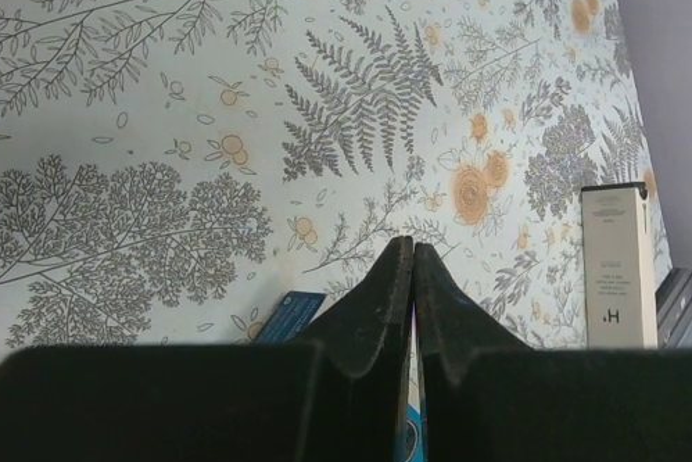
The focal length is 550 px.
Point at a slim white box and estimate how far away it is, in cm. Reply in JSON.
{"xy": [617, 236], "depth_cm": 51.9}
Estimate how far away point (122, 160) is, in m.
0.237
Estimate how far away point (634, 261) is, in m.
0.503
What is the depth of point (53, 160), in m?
0.218
